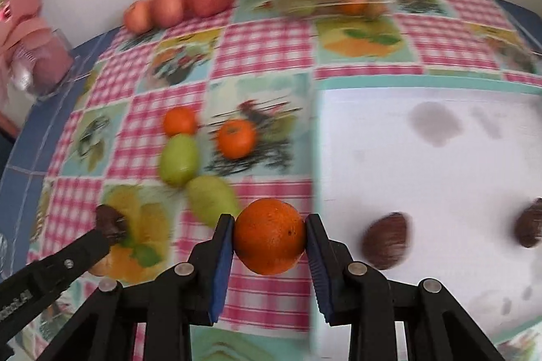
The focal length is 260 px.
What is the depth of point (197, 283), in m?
0.076
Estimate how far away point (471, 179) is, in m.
0.169
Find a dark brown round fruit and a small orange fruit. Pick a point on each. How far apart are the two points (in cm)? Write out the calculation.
Dark brown round fruit: at (384, 244), depth ≈ 14.4 cm
Small orange fruit: at (237, 135), depth ≈ 21.5 cm
Gap in the image plane ≈ 12.5 cm
Depth gap = 21.5 − 14.4 = 7.1 cm
Total distance = √(gap in the image plane² + depth gap²) = √(12.5² + 7.1²) = 14.4 cm
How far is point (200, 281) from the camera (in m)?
0.077
